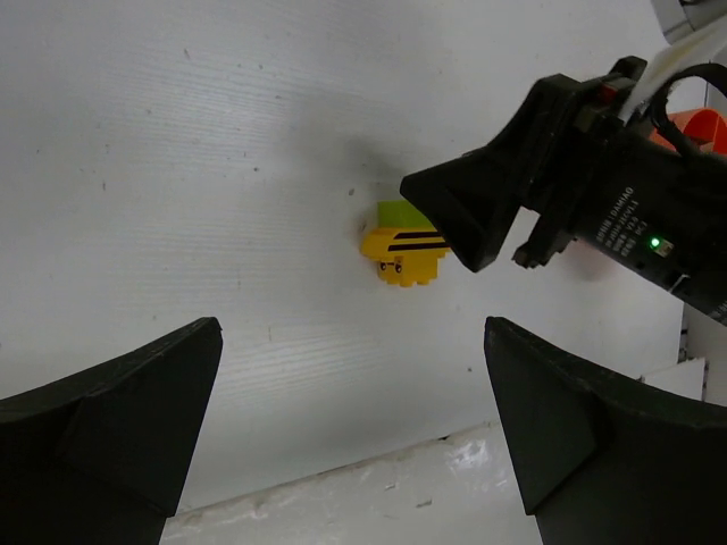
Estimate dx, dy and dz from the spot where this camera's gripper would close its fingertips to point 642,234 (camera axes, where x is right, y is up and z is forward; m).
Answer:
(0.129, 0.036, 0.048)

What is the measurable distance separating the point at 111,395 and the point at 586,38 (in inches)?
20.79

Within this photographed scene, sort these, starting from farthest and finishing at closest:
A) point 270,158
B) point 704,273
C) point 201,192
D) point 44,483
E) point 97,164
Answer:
point 270,158, point 201,192, point 97,164, point 704,273, point 44,483

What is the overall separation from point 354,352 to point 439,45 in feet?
0.812

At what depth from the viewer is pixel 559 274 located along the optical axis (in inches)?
18.29

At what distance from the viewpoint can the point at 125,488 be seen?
0.308 feet

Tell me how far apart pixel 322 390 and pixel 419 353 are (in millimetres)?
92

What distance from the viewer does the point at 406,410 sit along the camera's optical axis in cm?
36.8

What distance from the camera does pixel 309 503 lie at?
12.76 inches

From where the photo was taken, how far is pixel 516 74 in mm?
397

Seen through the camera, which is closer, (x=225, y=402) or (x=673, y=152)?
(x=673, y=152)

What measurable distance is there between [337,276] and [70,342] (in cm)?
16.5

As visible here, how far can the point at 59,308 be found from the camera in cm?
22.9

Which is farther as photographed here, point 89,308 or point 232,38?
point 232,38

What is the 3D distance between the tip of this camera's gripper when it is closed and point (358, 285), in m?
0.180

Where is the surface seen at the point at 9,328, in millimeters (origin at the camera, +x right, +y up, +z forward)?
(-177, -25, 218)

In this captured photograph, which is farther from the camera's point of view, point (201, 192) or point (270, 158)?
point (270, 158)

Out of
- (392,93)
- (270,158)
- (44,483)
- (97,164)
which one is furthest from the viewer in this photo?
(392,93)

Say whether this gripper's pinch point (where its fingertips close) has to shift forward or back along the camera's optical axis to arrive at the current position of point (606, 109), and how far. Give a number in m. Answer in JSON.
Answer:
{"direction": "forward", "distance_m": 0.032}

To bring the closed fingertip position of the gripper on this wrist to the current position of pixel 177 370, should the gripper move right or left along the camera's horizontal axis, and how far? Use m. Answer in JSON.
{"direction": "left", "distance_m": 0.045}

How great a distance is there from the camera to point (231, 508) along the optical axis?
11.49 inches

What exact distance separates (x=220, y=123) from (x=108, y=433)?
0.218 metres

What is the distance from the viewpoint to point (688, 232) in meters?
0.185

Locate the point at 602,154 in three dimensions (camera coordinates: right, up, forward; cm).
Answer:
(10.0, 5.3, 18.7)

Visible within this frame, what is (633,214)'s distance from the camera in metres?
0.198

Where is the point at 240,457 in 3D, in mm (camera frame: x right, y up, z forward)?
(-84, -118, 292)

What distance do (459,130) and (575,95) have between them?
200 millimetres
